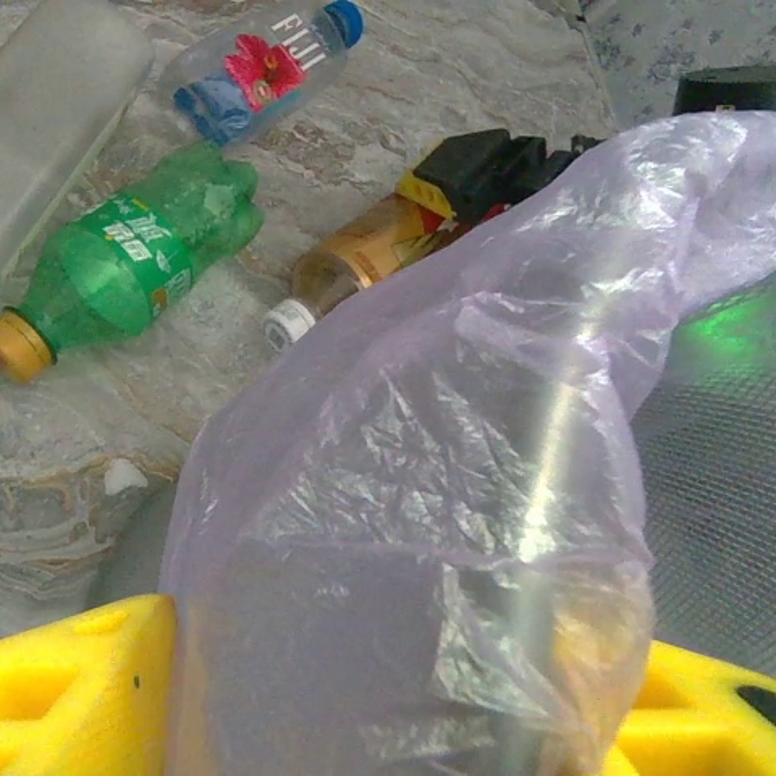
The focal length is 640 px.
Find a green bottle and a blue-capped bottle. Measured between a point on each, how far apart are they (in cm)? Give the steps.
Green bottle: pixel (118, 265), depth ≈ 28.2 cm
Blue-capped bottle: pixel (251, 73), depth ≈ 35.3 cm
Difference in the image plane ≈ 13.3 cm
Depth difference = 35.3 − 28.2 = 7.1 cm
Distance = √(difference in the image plane² + depth difference²) = √(13.3² + 7.1²) = 15.1 cm
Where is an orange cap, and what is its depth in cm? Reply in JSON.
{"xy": [16, 351], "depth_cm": 26.9}
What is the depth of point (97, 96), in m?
0.303
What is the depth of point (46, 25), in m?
0.298
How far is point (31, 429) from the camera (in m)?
0.305
